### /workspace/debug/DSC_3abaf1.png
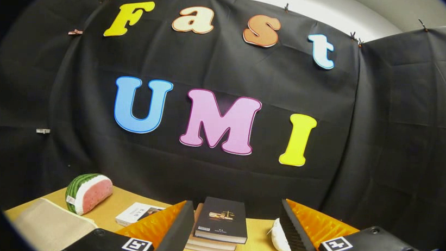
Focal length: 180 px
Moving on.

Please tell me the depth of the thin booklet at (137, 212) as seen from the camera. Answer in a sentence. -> Judging by eye, the thin booklet at (137, 212) is 55.3 cm from the camera.
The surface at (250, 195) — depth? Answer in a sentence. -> The surface at (250, 195) lies at roughly 87.4 cm from the camera.
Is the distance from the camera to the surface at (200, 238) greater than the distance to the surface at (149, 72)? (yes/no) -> No
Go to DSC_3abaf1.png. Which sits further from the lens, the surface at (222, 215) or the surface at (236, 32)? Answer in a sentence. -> Given the surface at (236, 32) and the surface at (222, 215), the farther one from the lens is the surface at (236, 32).
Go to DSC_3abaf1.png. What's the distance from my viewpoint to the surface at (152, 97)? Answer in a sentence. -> The surface at (152, 97) appears at a camera distance of 86.5 cm.
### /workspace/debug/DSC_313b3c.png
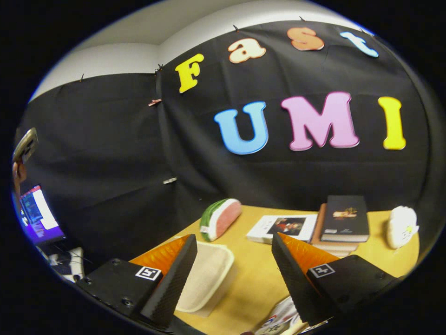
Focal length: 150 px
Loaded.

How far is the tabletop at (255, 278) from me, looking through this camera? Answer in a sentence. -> Judging by eye, the tabletop at (255, 278) is 35.6 cm from the camera.
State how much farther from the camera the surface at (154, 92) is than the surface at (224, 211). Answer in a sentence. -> The camera's distance to the surface at (154, 92) is greater than its distance to the surface at (224, 211) by 44.4 cm.
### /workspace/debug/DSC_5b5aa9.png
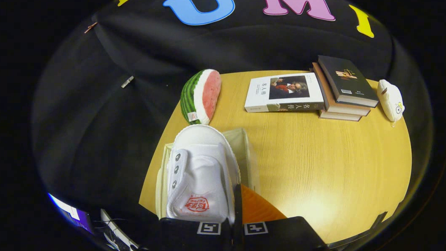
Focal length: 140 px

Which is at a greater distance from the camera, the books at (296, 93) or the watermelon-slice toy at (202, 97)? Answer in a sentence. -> Measured from the camera, the farther of the books at (296, 93) and the watermelon-slice toy at (202, 97) is the watermelon-slice toy.
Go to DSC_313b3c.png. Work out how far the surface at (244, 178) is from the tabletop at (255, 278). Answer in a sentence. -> The direct distance between the surface at (244, 178) and the tabletop at (255, 278) works out to 68.0 cm.
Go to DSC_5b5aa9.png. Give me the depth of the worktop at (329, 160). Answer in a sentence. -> The worktop at (329, 160) lies at roughly 29.9 cm from the camera.
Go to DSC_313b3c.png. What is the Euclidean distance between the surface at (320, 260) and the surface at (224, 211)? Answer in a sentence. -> From the surface at (320, 260) to the surface at (224, 211) it is 64.3 cm.
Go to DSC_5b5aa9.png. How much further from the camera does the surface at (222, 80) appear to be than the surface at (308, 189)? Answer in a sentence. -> The extra depth of the surface at (222, 80) over the surface at (308, 189) is 41.3 cm.
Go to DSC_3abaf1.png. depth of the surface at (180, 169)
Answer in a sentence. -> Measured from the camera, the surface at (180, 169) is 86.6 cm away.
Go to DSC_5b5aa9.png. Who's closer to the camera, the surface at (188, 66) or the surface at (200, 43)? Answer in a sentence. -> Comparing the surface at (188, 66) and the surface at (200, 43), the smaller distance from the camera belongs to the surface at (200, 43).
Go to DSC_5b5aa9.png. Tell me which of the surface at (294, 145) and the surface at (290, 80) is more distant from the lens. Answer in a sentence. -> When the surface at (294, 145) and the surface at (290, 80) are compared by camera distance, the farther is the surface at (290, 80).
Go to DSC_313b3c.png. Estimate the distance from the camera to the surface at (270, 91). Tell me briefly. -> The surface at (270, 91) sits 70.8 cm from the camera.
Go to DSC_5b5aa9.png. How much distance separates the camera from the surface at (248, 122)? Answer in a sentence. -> Measured from the camera, the surface at (248, 122) is 48.0 cm away.
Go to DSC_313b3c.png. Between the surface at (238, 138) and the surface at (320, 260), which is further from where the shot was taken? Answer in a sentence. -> As for the surface at (320, 260) and the surface at (238, 138), the farther away is the surface at (238, 138).
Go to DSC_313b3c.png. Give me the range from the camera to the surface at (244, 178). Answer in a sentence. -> The distance between the lens and the surface at (244, 178) is 94.8 cm.
